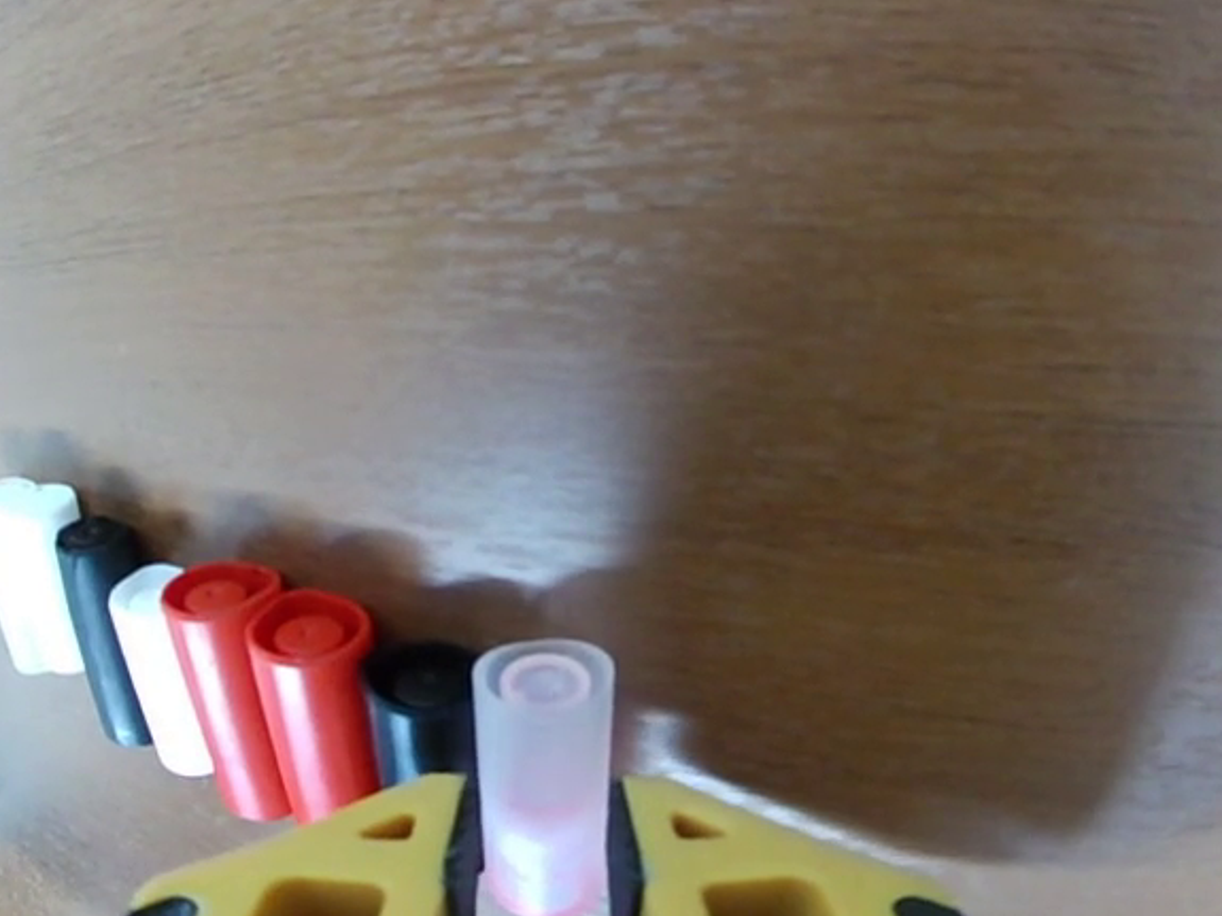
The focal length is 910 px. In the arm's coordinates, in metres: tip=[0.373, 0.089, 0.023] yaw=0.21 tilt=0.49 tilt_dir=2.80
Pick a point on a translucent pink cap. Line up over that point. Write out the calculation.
Translucent pink cap: pixel (547, 691)
Going straight down, the gripper lands at: (588, 789)
Offset right in the image ≈ -0.006 m
Offset up in the image ≈ 0.011 m
Image right, in the arm's axes = (cos(yaw), sin(yaw)) = (cos(0.21), sin(0.21)) = (0.978, 0.208)
Image up, in the arm's axes = (-sin(yaw), cos(yaw)) = (-0.208, 0.978)
Move = offset right × image right + offset up × image up = -0.006 × (0.978, 0.208) + 0.011 × (-0.208, 0.978) = (-0.008, 0.010) m
Target = tip + move = (0.373, 0.089) + (-0.008, 0.010) = (0.365, 0.099) m
Length of the move = √((-0.008)² + 0.010²) = 0.013 m
Lined up before the move (within 0.02 m)? 0.013 < 0.02, so yes
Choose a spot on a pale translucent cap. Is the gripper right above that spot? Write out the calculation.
Pale translucent cap: pixel (134, 600)
Going straight down, the gripper lands at: (588, 789)
Offset right in the image ≈ -0.074 m
Offset up in the image ≈ 0.004 m
Image right, in the arm's axes = (cos(yaw), sin(yaw)) = (cos(0.21), sin(0.21)) = (0.978, 0.208)
Image up, in the arm's axes = (-sin(yaw), cos(yaw)) = (-0.208, 0.978)
Move = offset right × image right + offset up × image up = -0.074 × (0.978, 0.208) + 0.004 × (-0.208, 0.978) = (-0.073, -0.011) m
Target = tip + move = (0.373, 0.089) + (-0.073, -0.011) = (0.300, 0.078) m
Length of the move = √((-0.073)² + (-0.011)²) = 0.074 m
Lined up (within 0.02 m)? 0.074 ≥ 0.02, so no
